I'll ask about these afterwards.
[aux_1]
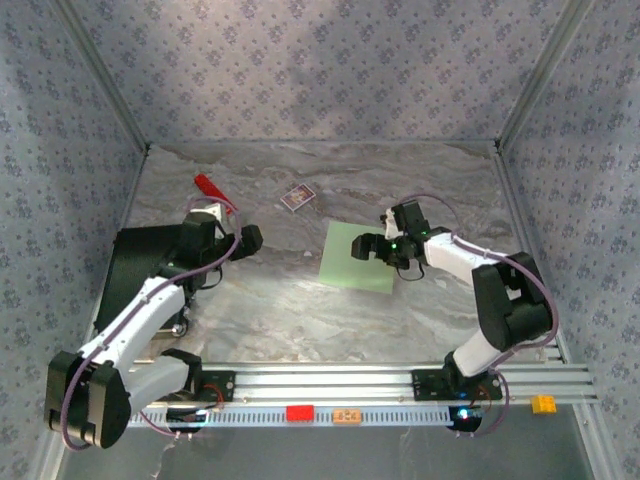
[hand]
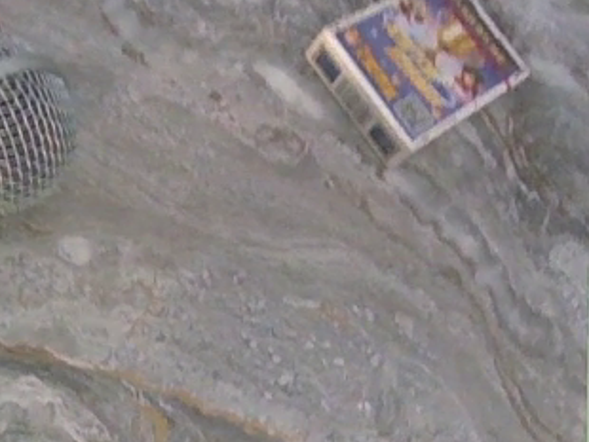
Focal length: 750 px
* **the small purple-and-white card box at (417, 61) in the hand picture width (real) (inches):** 2.3
